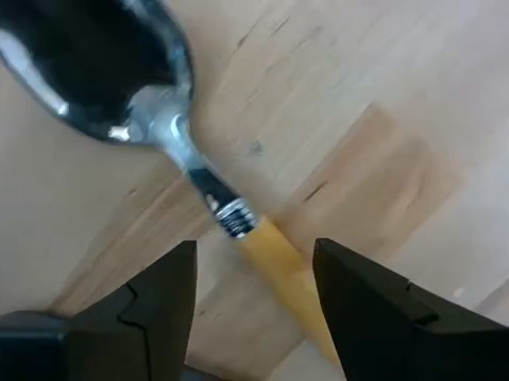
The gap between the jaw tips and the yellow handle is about 7 mm.
